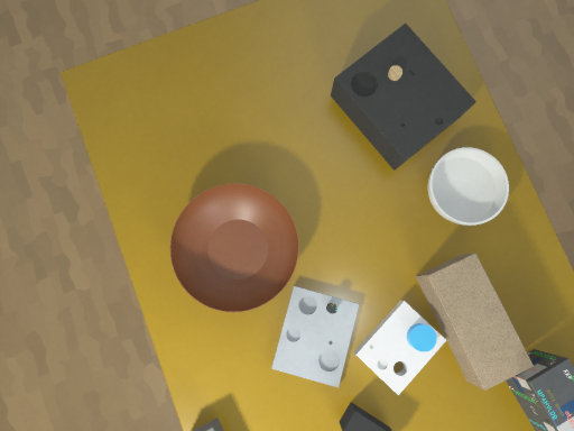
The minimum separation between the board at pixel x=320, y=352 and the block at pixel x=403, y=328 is 0.013 metres.
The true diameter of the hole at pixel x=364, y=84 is 0.044 metres.
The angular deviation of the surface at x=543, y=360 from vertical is 0°.
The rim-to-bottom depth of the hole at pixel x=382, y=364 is 0.007 metres.
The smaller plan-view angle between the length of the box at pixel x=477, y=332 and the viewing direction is 25°.
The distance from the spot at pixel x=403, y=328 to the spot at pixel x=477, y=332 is 0.112 metres.
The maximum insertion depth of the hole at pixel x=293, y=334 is 0.007 metres.
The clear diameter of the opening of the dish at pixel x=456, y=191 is 0.126 metres.
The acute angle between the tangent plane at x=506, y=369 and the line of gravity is 90°.
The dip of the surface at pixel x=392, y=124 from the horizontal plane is 0°.
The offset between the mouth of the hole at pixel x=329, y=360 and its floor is 0.006 metres.
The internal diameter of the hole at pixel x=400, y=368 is 0.023 metres.
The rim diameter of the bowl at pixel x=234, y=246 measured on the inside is 0.204 metres.
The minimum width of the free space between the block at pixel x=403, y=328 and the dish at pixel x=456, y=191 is 0.156 metres.
